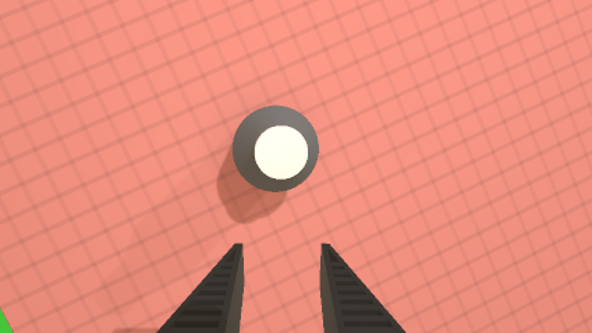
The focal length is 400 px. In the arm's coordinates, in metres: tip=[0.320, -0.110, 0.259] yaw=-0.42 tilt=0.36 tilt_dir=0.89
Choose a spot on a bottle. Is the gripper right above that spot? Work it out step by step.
Bottle: pixel (275, 148)
Spot straight below the gripper: (259, 182)
Offset right in the picture: about 0.004 m
Offset up in the picture: about 0.036 m
Picture right, in the arm's axes = (cos(yaw), sin(yaw)) = (cos(-0.42), sin(-0.42)) = (0.913, -0.408)
Picture up, in the arm's axes = (-sin(yaw), cos(yaw)) = (0.408, 0.913)
Move = offset right * picture right + offset up * picture up = 0.004 * (0.913, -0.408) + 0.036 * (0.408, 0.913) = (0.018, 0.031) m
New position = tip + move = (0.320, -0.110) + (0.018, 0.031) = (0.338, -0.079) m
Distance to move = sqrt(0.018^2 + 0.031^2) = 0.036 m
Lined up (within 0.02 m)? 0.036 >= 0.02, so no
